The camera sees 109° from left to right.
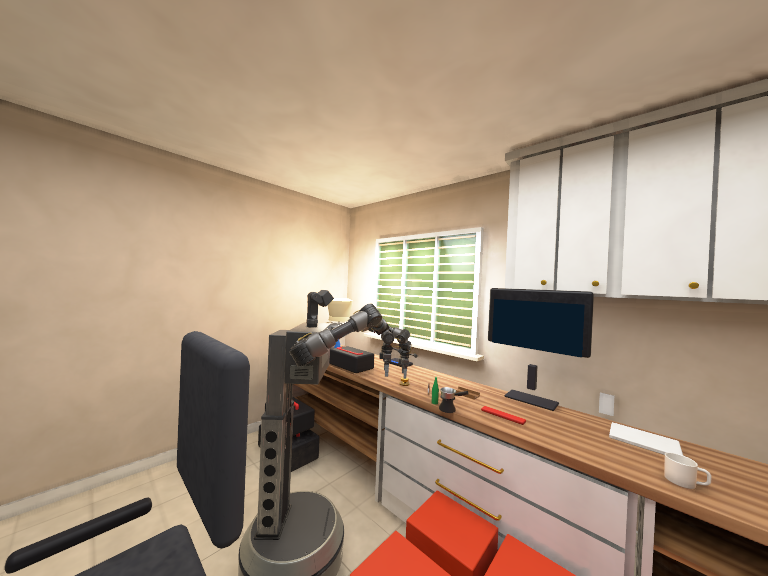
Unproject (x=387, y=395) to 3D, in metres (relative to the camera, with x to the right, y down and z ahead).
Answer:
(0.026, 0.788, 2.016)

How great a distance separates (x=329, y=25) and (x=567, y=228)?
5.687 feet

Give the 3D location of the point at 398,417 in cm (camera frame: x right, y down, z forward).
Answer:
(10.0, 89.3, 189.7)

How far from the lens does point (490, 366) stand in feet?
8.167

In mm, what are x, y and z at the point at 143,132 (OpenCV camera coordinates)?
(-1806, -1167, 2066)

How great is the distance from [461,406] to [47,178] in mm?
3163

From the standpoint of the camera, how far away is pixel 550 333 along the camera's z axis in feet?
5.784

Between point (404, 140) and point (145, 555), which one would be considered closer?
point (145, 555)

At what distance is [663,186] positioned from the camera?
59.74 inches

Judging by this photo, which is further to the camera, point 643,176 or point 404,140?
point 404,140

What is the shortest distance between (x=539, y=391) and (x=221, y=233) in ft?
10.439

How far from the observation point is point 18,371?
1.824 m

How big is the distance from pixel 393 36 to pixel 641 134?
1509 mm

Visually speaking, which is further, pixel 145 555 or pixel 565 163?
pixel 565 163

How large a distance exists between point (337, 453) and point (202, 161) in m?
3.017

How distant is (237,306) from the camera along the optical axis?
9.227 feet

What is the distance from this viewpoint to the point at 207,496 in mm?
861

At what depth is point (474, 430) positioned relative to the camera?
1.566m

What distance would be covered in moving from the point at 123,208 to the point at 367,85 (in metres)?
2.130

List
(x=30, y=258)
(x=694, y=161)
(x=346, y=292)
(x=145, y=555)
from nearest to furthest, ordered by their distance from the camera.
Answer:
(x=145, y=555) → (x=694, y=161) → (x=30, y=258) → (x=346, y=292)

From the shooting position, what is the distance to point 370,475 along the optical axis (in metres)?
2.360

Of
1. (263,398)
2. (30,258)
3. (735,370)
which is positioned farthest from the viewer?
(263,398)

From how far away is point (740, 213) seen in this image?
133.6cm
